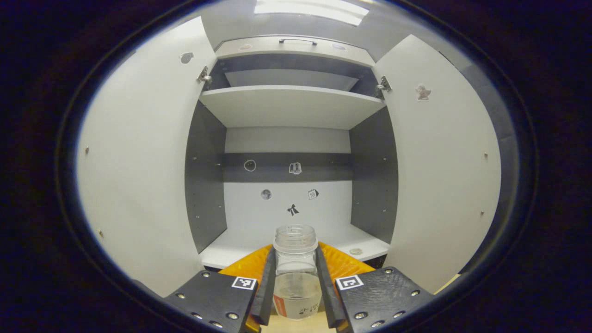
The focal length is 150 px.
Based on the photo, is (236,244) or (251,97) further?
(236,244)

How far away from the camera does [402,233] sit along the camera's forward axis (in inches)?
10.51

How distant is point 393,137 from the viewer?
335mm

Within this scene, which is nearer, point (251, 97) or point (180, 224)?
point (180, 224)

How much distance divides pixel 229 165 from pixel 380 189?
21.76 inches

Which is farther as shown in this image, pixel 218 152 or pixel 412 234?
pixel 218 152

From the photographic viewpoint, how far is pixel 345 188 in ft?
1.96

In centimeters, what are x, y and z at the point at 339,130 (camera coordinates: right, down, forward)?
(19.2, -19.1, 61.3)

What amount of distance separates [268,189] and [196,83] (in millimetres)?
474

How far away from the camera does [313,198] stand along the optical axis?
0.58 m

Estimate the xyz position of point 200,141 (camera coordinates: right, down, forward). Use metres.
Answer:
(-0.261, -0.085, 0.341)

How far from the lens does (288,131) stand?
584mm

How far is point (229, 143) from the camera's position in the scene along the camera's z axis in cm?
54.9

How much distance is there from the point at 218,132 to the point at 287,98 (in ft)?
0.95

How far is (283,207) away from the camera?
0.56 metres

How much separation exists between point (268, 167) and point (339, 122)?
340 millimetres

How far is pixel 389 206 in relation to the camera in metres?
0.35

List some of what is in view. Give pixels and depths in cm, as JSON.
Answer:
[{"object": "bottle", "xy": [296, 273], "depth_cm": 8.6}]
